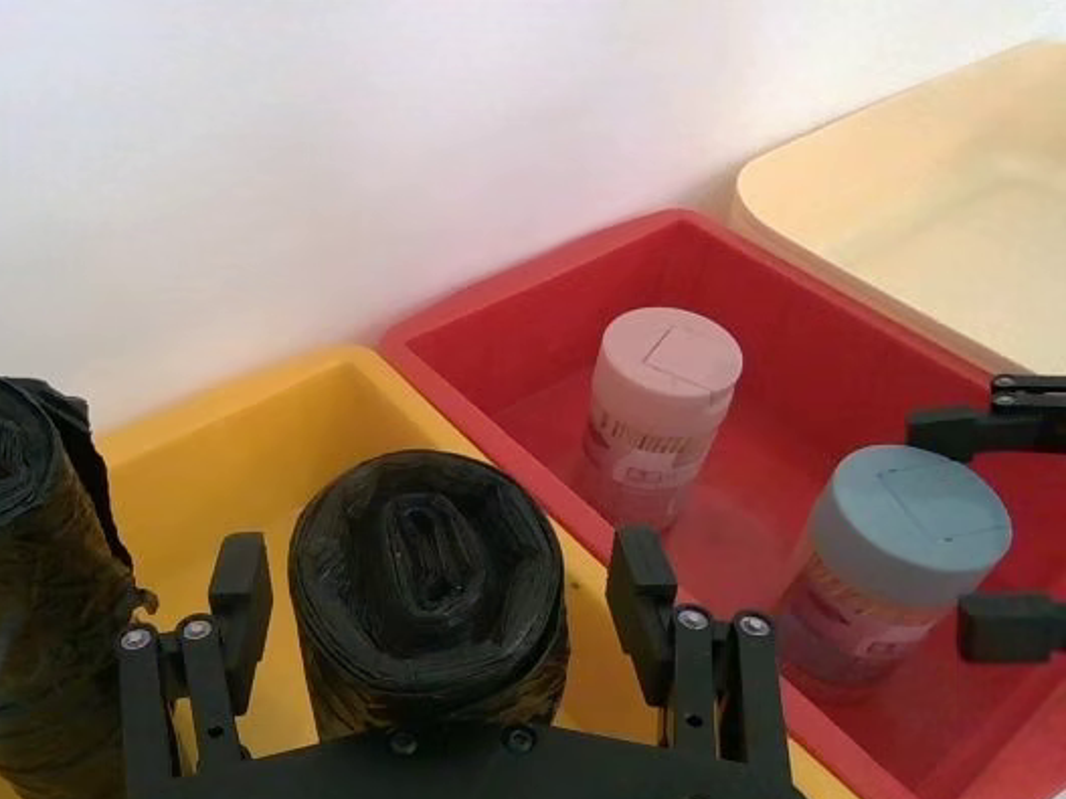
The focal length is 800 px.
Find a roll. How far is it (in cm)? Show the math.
Position in the image: (423, 595)
Opposite edges: (292, 601), (564, 580)
Apparent span = sqrt((564 - 292)^2 + (601 - 580)^2) = 273 px
Real span ≈ 4.1 cm
Distance from the camera = focal length * real span / apparent span = 800 * 4.1 / 273 = 12.0 cm
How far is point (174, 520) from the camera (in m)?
0.290
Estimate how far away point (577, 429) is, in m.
0.378
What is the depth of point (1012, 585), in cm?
31.4
